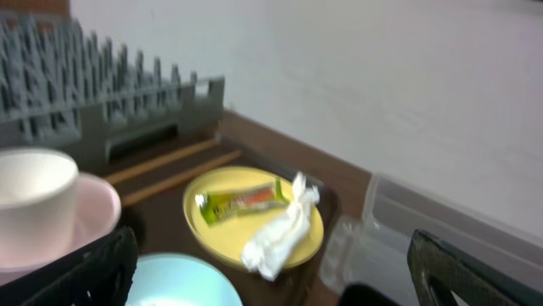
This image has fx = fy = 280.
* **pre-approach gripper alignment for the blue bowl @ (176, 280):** left by 8.3cm and down by 13.5cm
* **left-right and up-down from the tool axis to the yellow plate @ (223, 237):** left by 5.6cm and down by 16.1cm
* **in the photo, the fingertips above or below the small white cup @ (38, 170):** below
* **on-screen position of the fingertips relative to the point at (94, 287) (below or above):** above
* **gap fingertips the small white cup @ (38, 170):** 26.2cm
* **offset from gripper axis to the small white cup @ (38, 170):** left by 21.2cm and down by 4.8cm
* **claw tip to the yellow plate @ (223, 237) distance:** 25.3cm
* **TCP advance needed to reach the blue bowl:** 10.2cm
